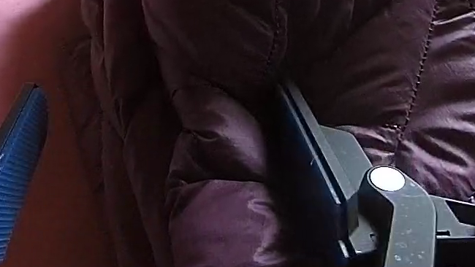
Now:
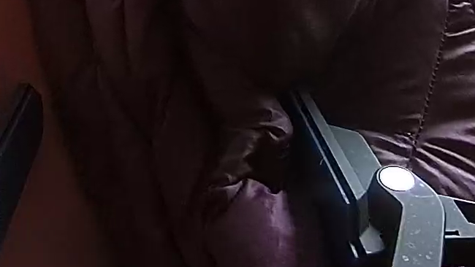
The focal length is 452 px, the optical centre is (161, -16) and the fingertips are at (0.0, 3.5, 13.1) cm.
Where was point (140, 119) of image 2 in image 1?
[122, 139]
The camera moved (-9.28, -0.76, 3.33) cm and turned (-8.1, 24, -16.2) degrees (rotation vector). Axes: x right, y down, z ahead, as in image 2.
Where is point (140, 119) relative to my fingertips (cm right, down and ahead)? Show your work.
In image 1: (122, 139)
Lens distortion: small
With the camera's turn undone = (122, 139) rotated by (8.1, -24, 16.2) degrees = (-121, 41)
Shift in x = -121 - 140 = -261 px
Pixels from centre = -121 - 161 = -282 px
Depth = (focal length · move right - pixels from centre · move ahead) / shift = (452 · (-9.28) - (-282) · 3.33) / (-261) = (-4194.56 - (-939.06)) / (-261) = -3255.5 / (-261) = 12.5 cm
Right of the camera ≈ -0.6 cm
Down from the camera ≈ 3.9 cm
From the fingertips = (right, down, depth) - fingertips = (-0.6, 3.9, 12.5) - (0.0, 3.5, 13.1) = (-0.6, 0.4, -0.6) cm
Between the fingers? yes
